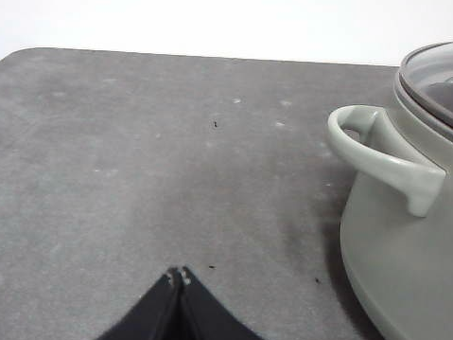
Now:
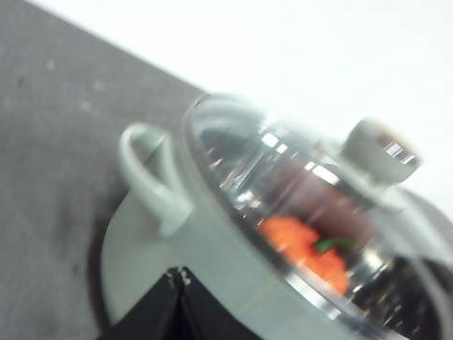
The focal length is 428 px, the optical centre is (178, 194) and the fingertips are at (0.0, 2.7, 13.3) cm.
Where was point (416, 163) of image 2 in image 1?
out of view
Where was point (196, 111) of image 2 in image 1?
[408, 69]
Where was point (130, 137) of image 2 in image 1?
[339, 120]
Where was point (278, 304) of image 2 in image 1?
out of view
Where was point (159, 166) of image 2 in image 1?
[383, 140]
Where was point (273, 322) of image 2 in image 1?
out of view
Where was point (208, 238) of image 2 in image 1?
out of view
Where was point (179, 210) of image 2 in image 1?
[428, 178]
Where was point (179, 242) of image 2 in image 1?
[438, 216]
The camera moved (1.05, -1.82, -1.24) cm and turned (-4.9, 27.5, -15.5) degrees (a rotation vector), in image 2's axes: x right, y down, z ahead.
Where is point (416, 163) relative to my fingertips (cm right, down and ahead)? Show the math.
Match in image 1: out of view, so can't triangulate
Estimated depth ≈ 25.8 cm
Right of the camera ≈ 14.2 cm
Down from the camera ≈ -1.9 cm
From the fingertips = (right, down, depth) - fingertips = (14.2, -1.9, 25.8) - (0.0, 2.7, 13.3) = (14.2, -4.6, 12.5) cm
Would closing now pinch that exact spot? no
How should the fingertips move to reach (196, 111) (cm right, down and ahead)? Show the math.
Match in image 1: (408, 69)
Lens distortion: small
Without the rotation = (408, 69) rotated by (4.9, -27.5, 15.5) degrees = (214, 81)
Disparity in y = 81 - 111 = -30 px
Pixels from centre = 81 - 194 = -113 px
Depth = (focal length · move down - pixels from centre · move ahead) / disparity = (428 · (-1.82) - (-113) · (-1.24)) / (-30) = (-778.96 - 140.12) / (-30) = -919.08 / (-30) = 30.6 cm
Right of the camera = (x - centre x) · depth / focal length = (196 - 178) · 30.6 / 428 = 1.3 cm
Down from the camera = (y - centre y) · depth / focal length = (111 - 194) · 30.6 / 428 = -5.9 cm
From the fingertips = (right, down, depth) - fingertips = (1.3, -5.9, 30.6) - (0.0, 2.7, 13.3) = (1.3, -8.6, 17.3) cm
Would closing now pinch that exact spot? no
